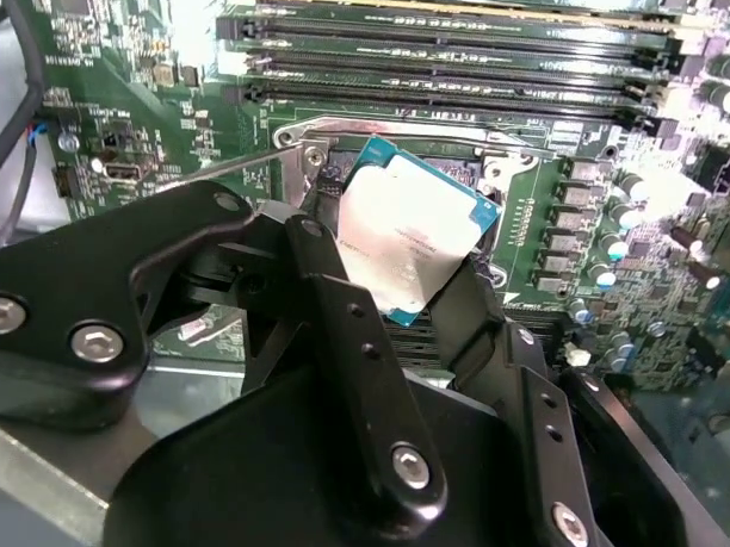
Q: Not the pixel distance, the real one: how far is the point at [298, 460] from the point at [84, 191]?
[A] 18.4 cm
[B] 64.3 cm
[C] 9.9 cm
[D] 34.4 cm
A: [A] 18.4 cm
Q: Not the pixel distance, the real one: how far is the point at [48, 250] from the point at [657, 296]?
[A] 44.8 cm
[B] 23.2 cm
A: [B] 23.2 cm
Q: Not the pixel distance, the real one: how far is the point at [60, 154] from the point at [387, 109]?
[A] 7.7 cm
[B] 13.4 cm
A: [B] 13.4 cm
Q: What's the distance from my viewpoint to the point at [298, 460]?
[A] 6.4 cm
[B] 4.2 cm
A: [A] 6.4 cm
Q: Could you figure out which of the point at [48, 250] and the point at [189, 414] is farther away?
[A] the point at [189, 414]
[B] the point at [48, 250]
A: [A] the point at [189, 414]
